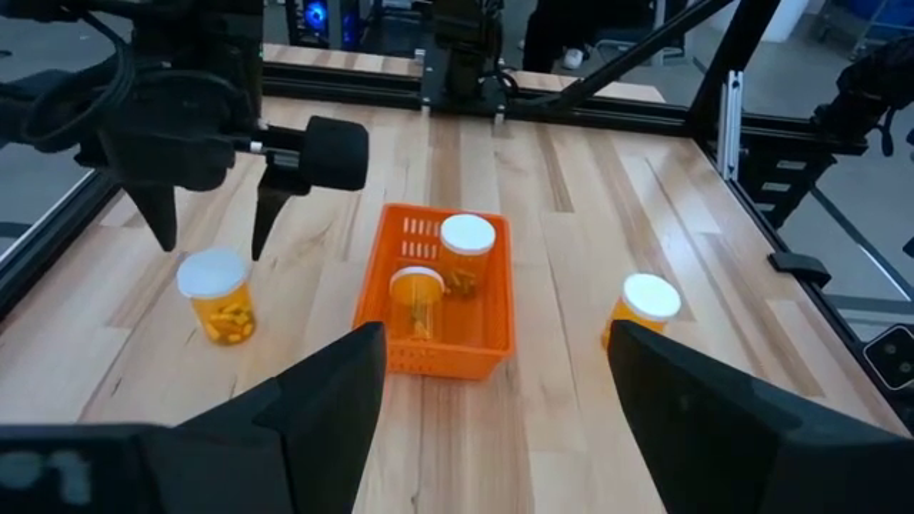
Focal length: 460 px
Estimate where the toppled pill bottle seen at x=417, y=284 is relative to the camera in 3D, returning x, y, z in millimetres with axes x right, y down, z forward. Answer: (-34, 19, 373)
